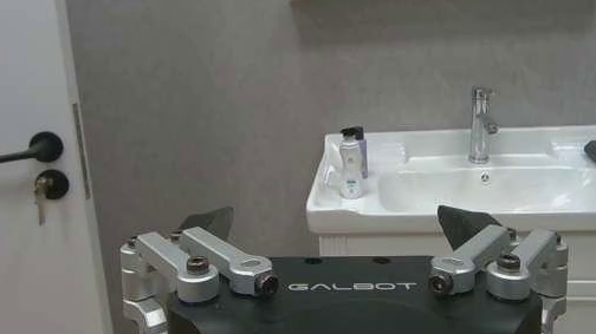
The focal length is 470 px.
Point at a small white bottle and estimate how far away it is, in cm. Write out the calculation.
Location: (351, 187)
Edges: (351, 129), (351, 198)
Span in pixels = 198 - 129 = 69 px
Physical span ≈ 14.1 cm
Distance from the camera = focal length × physical span / span in pixels = 470 × 14.1 / 69 = 96.0 cm
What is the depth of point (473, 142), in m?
1.129
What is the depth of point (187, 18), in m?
1.195
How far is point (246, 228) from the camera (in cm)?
128.5
